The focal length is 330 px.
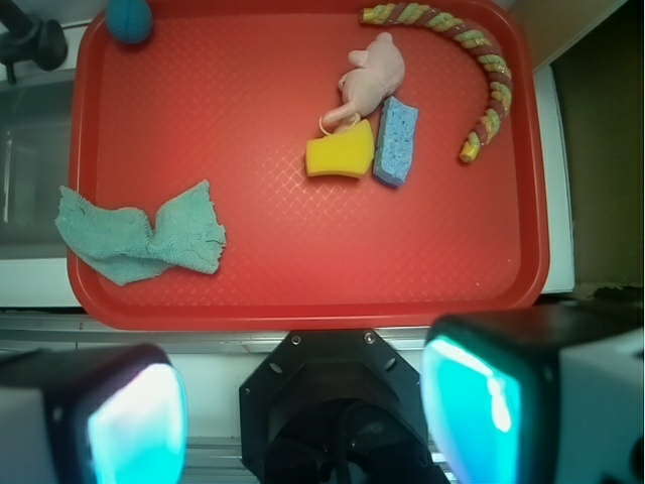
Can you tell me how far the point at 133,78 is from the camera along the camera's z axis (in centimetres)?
28.7

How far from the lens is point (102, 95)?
28.5 centimetres

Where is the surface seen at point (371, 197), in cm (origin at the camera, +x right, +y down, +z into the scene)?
(5.7, -4.3, 28.9)

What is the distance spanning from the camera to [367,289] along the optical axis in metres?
0.286

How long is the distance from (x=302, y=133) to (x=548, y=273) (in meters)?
0.260

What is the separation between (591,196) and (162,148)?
1.270 feet

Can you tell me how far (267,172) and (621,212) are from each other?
30.3 centimetres

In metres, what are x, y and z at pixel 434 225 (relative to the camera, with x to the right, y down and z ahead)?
(0.113, -0.019, 0.290)

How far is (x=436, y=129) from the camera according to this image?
29.4 centimetres

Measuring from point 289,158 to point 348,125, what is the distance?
5.7 cm

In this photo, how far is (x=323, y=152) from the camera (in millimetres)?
270

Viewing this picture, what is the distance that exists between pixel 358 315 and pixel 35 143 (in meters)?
0.326

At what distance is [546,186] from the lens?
298mm

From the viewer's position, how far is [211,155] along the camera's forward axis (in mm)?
286

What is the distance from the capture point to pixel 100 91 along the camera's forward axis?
285mm

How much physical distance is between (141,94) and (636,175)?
0.424 metres

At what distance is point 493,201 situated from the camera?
0.293m

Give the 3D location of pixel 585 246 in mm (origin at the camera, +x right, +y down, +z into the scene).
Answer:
(260, 0, 292)
